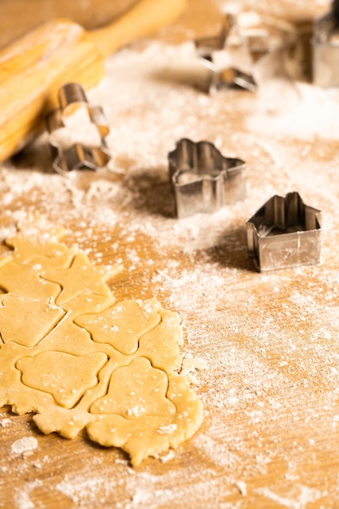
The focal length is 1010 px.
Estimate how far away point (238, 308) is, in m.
0.573
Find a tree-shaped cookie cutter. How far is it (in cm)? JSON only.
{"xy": [77, 149], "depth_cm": 70.2}
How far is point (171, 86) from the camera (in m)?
0.774
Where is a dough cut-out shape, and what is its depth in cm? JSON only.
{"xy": [62, 374], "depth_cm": 54.0}
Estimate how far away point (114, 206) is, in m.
0.657
